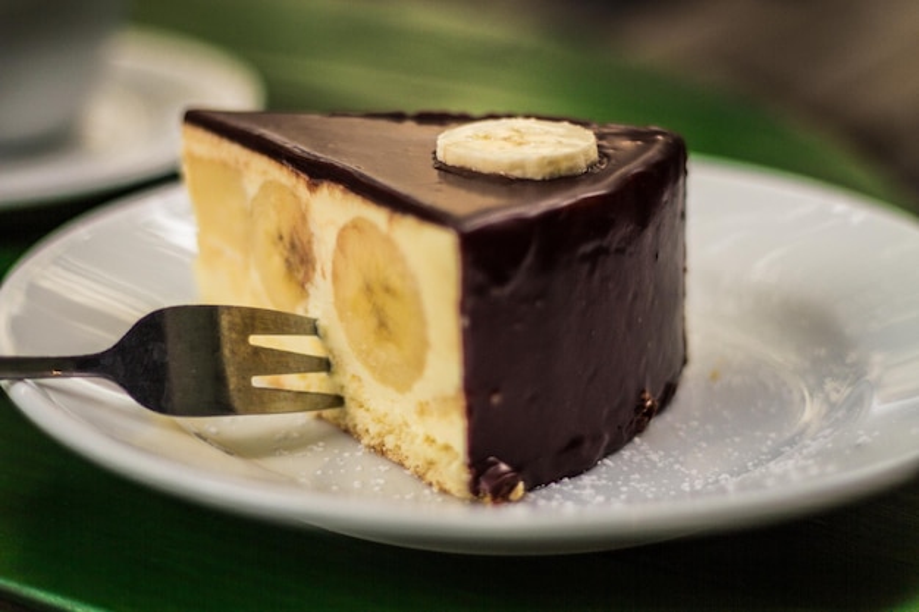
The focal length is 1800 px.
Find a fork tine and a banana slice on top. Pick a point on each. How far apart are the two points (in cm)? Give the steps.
Fork tine: at (282, 399), depth ≈ 34.5 cm
Banana slice on top: at (518, 147), depth ≈ 34.6 cm
Gap in the image plane ≈ 6.7 cm
Depth gap = 34.6 - 34.5 = 0.1 cm
Total distance = √(gap in the image plane² + depth gap²) = √(6.7² + 0.1²) = 6.7 cm
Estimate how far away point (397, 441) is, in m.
0.348
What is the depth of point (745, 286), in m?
0.418
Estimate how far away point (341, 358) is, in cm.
36.2
